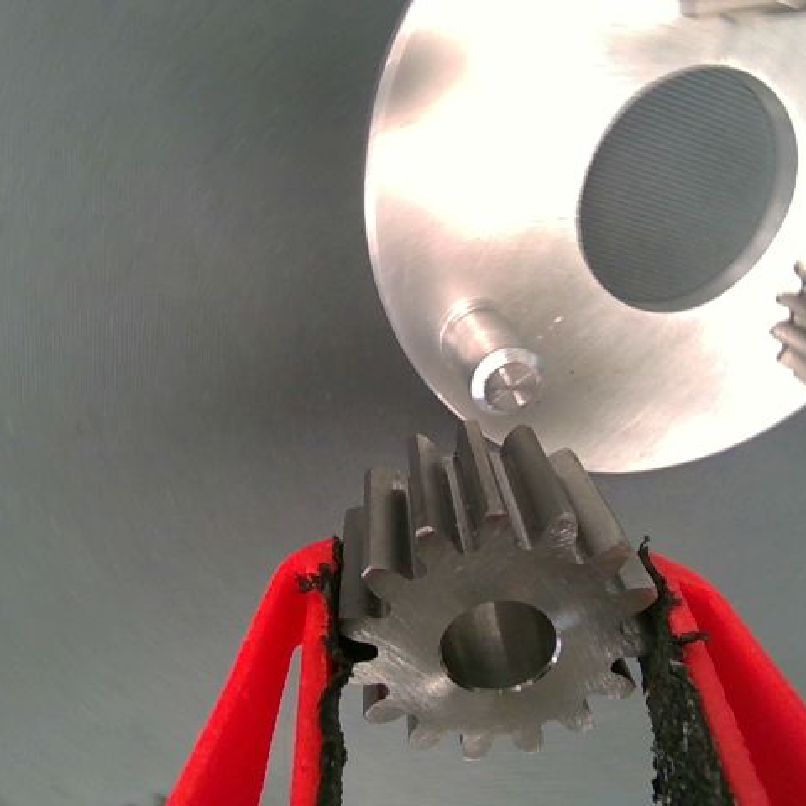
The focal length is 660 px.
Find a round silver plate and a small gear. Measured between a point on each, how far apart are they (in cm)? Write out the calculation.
Round silver plate: at (501, 99), depth ≈ 12.7 cm
Small gear: at (497, 586), depth ≈ 8.0 cm
Gap in the image plane ≈ 8.2 cm
Depth gap = 12.7 - 8.0 = 4.7 cm
Distance = √(gap in the image plane² + depth gap²) = √(8.2² + 4.7²) = 9.5 cm
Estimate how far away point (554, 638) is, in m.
0.08
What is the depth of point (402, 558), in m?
0.08
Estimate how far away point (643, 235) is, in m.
0.14
